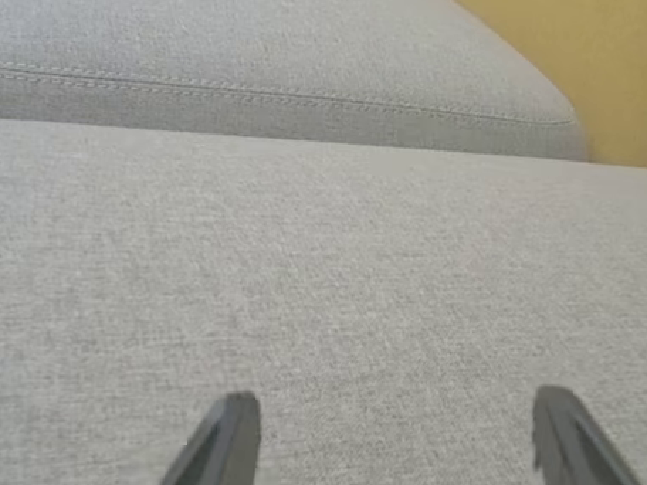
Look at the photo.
the surface at [264, 200] camera depth ... 10.4 inches.
the surface at [405, 288] to the surface at [383, 206] straight line ... 2.5 inches.
depth of the surface at [295, 394] ... 6.7 inches.
depth reading for the surface at [352, 404] ... 6.6 inches.
spatial distance the surface at [422, 257] to the surface at [352, 404] ... 3.3 inches.
deeper object, the surface at [406, 436] vs the surface at [383, 206] ... The surface at [383, 206].
